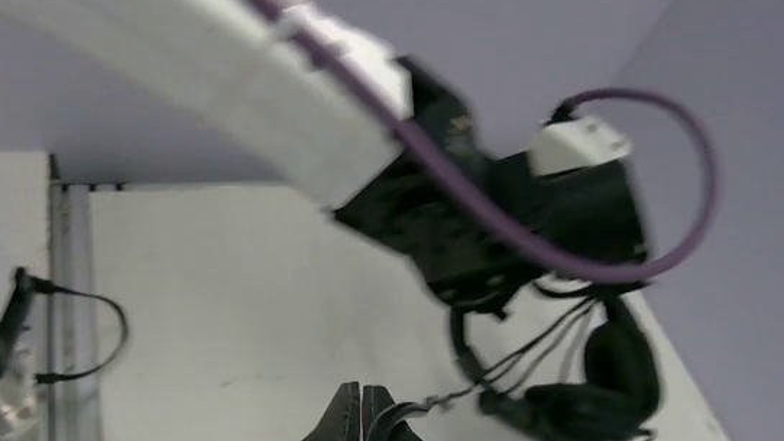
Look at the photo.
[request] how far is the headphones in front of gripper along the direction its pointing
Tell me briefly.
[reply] Still 0.142 m.
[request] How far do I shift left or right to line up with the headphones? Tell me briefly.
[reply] Best guess: 0.181 m to the right.
